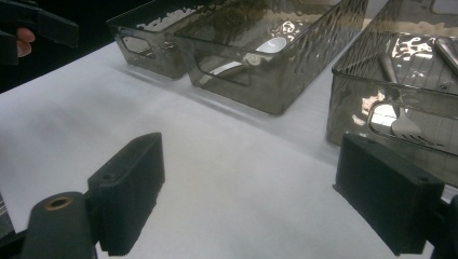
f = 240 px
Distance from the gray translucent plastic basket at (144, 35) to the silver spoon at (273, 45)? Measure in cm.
roughly 18.7 centimetres
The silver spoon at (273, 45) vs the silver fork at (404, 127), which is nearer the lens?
the silver fork
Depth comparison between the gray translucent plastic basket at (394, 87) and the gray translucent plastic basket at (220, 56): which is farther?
the gray translucent plastic basket at (220, 56)
